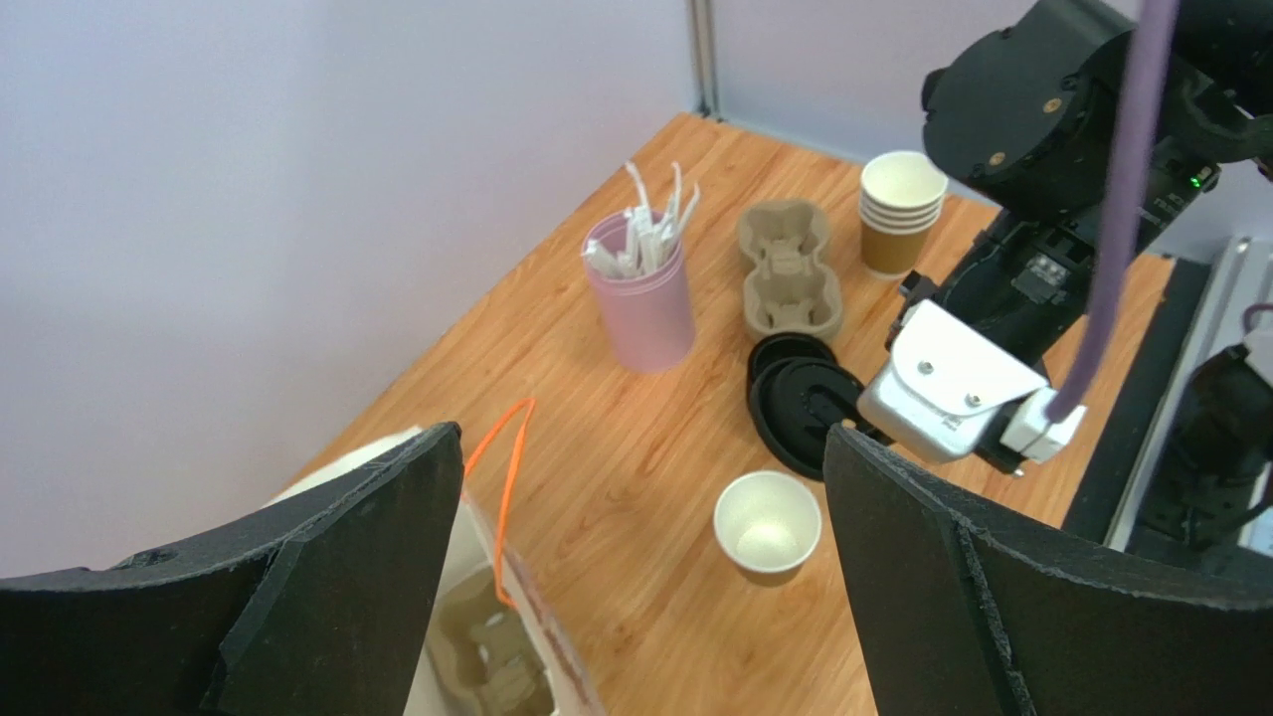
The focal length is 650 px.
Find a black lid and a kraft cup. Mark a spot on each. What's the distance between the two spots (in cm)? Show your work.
Black lid: pixel (807, 391), depth ≈ 63.3 cm
Kraft cup: pixel (767, 518), depth ≈ 59.9 cm
Gap in the image plane ≈ 12.5 cm
Depth gap = 63.3 − 59.9 = 3.4 cm
Distance = √(gap in the image plane² + depth gap²) = √(12.5² + 3.4²) = 13.0 cm
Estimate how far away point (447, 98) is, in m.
0.70
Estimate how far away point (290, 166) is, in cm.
60.0
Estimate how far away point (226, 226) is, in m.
0.58
